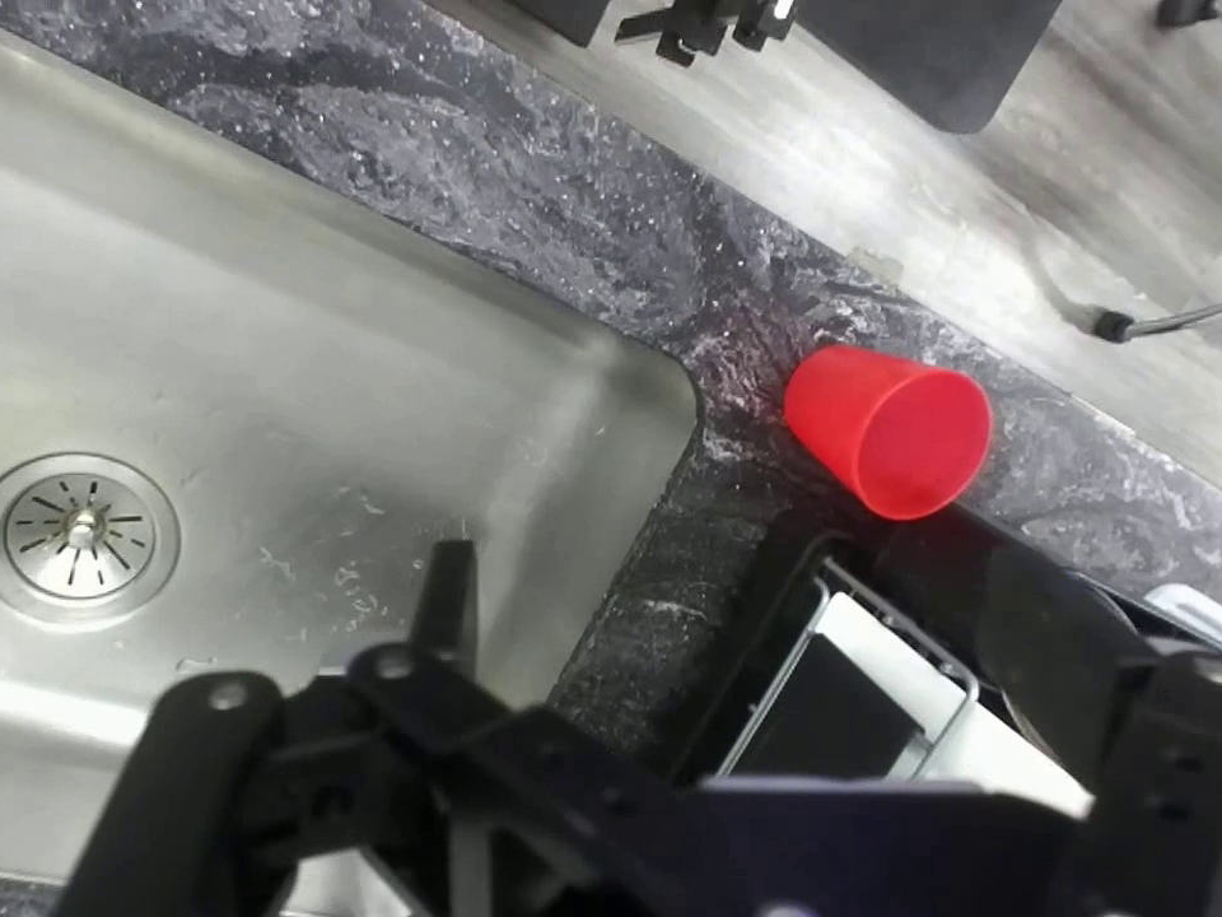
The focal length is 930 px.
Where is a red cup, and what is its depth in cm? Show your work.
Pixel: (889, 415)
Endpoints: (785, 411), (983, 460)
Size in pixels = sqrt((983 - 785)**2 + (460 - 411)**2) = 204 px
Actual size ~ 10.3 cm
Depth = focal length * actual size / size in pixels = 930 * 10.3 / 204 = 47.0 cm
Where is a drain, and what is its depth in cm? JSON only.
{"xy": [74, 517], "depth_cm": 58.1}
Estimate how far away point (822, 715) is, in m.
0.477
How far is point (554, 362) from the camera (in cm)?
62.1
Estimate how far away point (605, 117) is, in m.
0.436
